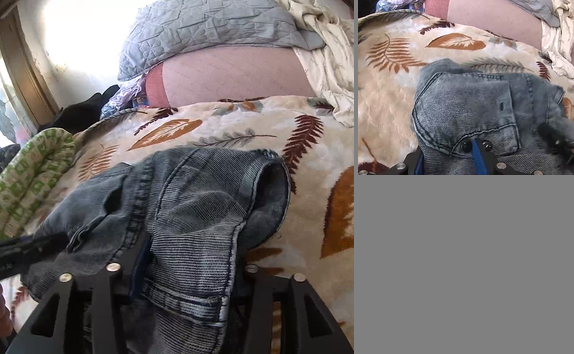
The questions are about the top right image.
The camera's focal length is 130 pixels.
Input: Length of the straight line joining the plush leaf-print blanket @ (370, 99) and the grey-blue jeans @ (466, 111), in mm? No need to be exact.
Output: 150
Input: What's the range from the camera to the grey-blue jeans @ (466, 111), in mm? No need to be exact.
Output: 120
Input: distance from camera to the spot at pixel (432, 168), in mm? No need to be exact.
Output: 84
Input: The plush leaf-print blanket @ (370, 99) and the spot at pixel (378, 60): which of them is farther from the lens?
Output: spot at pixel (378, 60)
Input: the spot at pixel (418, 50) or the spot at pixel (476, 29) nearer to camera
Output: spot at pixel (418, 50)
Input: Compared with the spot at pixel (497, 164), is the spot at pixel (446, 50) farther from the camera? Write 1 for yes and 0 for no.
Output: 1
